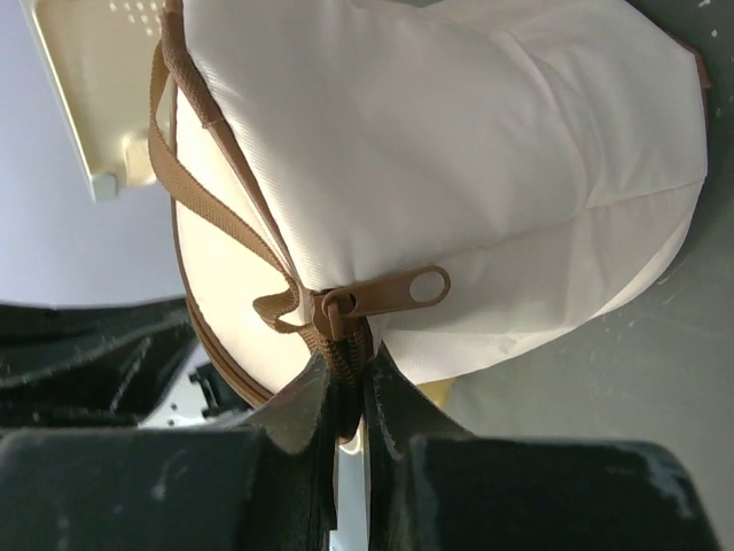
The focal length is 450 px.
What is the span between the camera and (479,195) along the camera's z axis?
12.4 cm

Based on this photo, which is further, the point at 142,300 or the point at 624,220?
the point at 142,300

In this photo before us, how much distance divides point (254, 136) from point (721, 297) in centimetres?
19.6

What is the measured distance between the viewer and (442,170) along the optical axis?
0.12 meters

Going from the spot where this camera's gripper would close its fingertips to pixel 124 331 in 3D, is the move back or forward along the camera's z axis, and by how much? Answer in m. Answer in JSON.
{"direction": "forward", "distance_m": 0.073}

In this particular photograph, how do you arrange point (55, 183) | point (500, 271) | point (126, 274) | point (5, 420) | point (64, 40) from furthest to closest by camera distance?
point (126, 274) > point (55, 183) > point (64, 40) > point (5, 420) > point (500, 271)

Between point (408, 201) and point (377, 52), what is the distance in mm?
44

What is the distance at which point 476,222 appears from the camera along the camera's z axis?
12.3 cm

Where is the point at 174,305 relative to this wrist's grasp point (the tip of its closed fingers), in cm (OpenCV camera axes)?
(-9.5, -0.6, 8.2)

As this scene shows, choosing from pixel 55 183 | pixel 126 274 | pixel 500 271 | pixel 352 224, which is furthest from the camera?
pixel 126 274

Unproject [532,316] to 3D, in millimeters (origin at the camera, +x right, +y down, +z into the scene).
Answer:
(55, 12, 147)

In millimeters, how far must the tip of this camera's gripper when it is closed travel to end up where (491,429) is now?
240

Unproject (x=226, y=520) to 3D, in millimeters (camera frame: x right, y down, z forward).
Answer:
(-9, 16, 30)

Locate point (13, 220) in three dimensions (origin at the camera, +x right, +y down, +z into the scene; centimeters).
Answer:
(-54.0, -8.9, 67.7)

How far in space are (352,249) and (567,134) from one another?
0.257 ft

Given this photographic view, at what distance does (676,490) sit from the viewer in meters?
0.03

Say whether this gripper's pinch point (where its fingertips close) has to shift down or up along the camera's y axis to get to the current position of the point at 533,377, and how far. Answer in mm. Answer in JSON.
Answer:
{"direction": "down", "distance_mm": 43}

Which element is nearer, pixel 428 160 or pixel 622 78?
pixel 428 160

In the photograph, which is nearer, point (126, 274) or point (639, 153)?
point (639, 153)

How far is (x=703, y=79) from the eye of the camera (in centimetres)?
16.2

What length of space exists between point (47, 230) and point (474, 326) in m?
0.79

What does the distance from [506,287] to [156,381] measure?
0.666ft

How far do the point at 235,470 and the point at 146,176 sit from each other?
0.52 metres

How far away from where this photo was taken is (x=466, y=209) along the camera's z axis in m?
0.12

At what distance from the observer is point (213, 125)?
4.12 inches

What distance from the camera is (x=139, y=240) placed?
0.78 meters

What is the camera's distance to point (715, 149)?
0.561 ft
